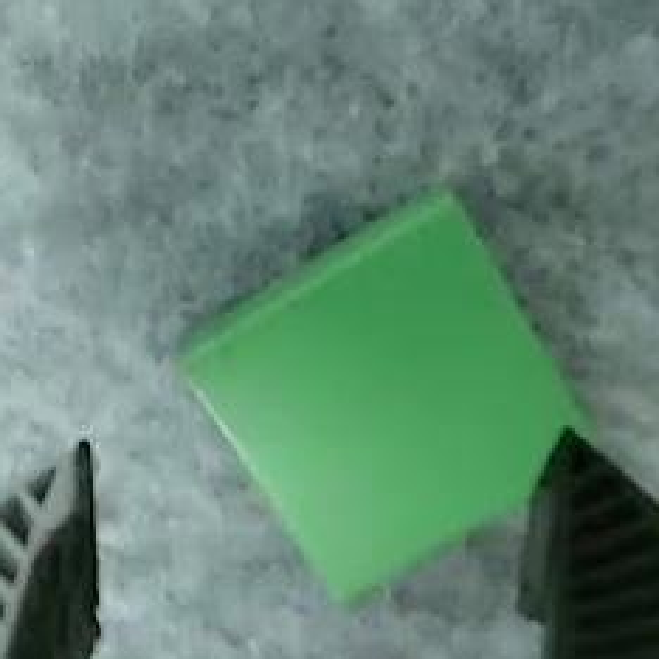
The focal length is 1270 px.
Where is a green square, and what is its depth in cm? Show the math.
Position in the image: (378, 384)
Edge pixels: (255, 480), (524, 316)
Apparent span = √((524 − 255)² + (480 − 316)²) = 315 px
Real span ≈ 3.5 cm
Distance = focal length × real span / apparent span = 1270 × 3.5 / 315 = 14.1 cm
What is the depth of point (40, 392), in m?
0.149
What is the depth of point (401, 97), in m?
0.142
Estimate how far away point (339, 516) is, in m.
0.144
